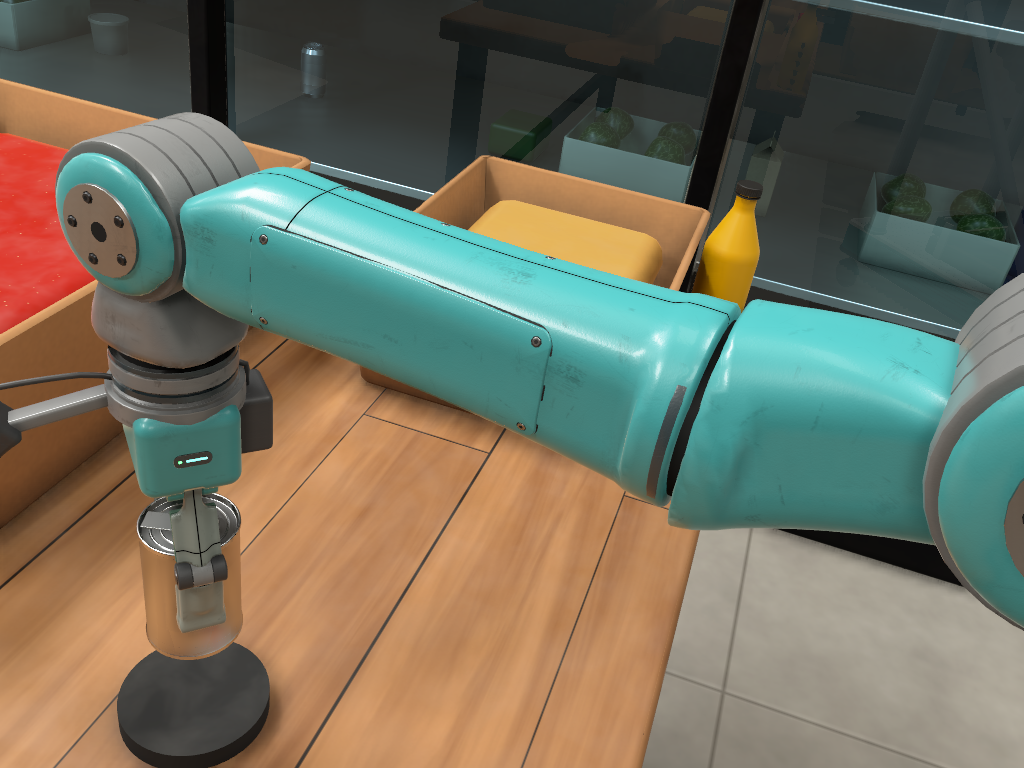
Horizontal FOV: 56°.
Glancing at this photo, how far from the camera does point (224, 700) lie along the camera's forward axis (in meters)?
0.657

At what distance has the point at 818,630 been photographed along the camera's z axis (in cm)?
192.3

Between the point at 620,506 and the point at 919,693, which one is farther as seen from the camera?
the point at 919,693

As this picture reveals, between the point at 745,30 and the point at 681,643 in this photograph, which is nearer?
the point at 745,30

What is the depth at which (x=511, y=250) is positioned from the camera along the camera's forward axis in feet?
1.241

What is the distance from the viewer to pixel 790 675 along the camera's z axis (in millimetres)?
1812

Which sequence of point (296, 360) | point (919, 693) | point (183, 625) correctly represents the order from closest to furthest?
point (183, 625)
point (296, 360)
point (919, 693)

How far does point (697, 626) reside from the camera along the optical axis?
188.6 centimetres

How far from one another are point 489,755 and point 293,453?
373 mm

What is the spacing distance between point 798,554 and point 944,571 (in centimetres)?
31.4

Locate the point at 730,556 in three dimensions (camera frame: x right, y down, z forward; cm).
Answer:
(47.6, 37.5, 207.7)

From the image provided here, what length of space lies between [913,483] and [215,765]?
0.511m

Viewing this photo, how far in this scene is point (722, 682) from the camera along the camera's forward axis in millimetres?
1774

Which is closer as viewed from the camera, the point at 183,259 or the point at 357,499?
the point at 183,259

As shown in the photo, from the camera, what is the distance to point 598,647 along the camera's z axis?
2.512ft

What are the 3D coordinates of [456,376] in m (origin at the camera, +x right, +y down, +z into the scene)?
(-0.022, -0.003, 0.375)

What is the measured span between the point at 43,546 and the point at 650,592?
1.659 feet

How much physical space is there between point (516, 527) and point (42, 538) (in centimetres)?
40.0

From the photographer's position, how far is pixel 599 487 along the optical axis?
3.089ft

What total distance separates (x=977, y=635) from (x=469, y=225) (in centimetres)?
143.9

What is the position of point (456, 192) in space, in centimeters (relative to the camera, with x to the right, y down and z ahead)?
(-7.0, -24.2, 120.5)

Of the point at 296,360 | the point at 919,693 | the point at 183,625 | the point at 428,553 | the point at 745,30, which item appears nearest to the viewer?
the point at 183,625

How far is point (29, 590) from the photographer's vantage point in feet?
2.410
